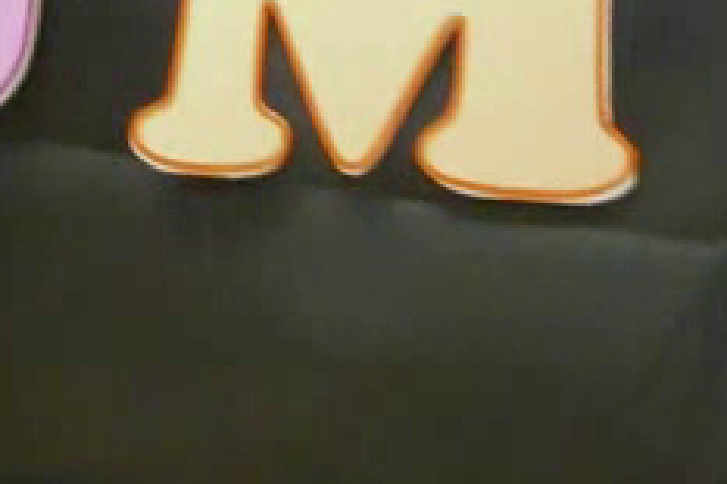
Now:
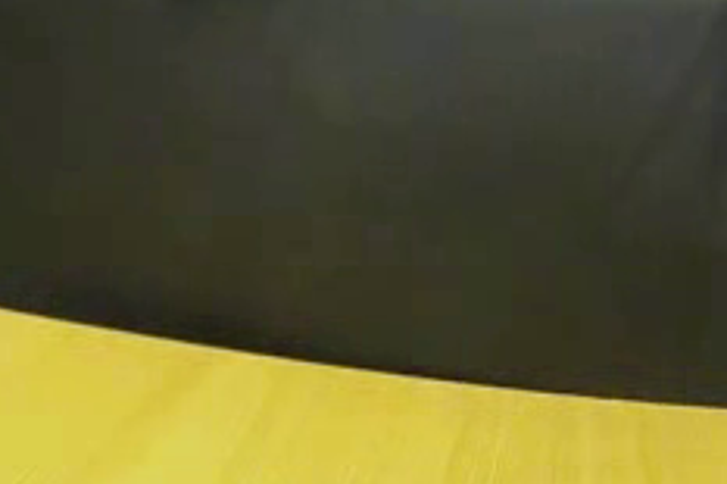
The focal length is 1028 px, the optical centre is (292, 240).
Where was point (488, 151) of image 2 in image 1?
[470, 393]
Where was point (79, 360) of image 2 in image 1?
out of view
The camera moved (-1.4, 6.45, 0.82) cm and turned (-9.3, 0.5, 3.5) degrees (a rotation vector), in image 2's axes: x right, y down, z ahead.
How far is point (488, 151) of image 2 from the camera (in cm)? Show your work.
Same point in image 1: (470, 393)
Lens distortion: too large to triangulate
Depth by eye ~ 67.4 cm
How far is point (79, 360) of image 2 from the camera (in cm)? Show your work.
Same point in image 1: out of view, so can't triangulate
Depth by eye ~ 70.4 cm
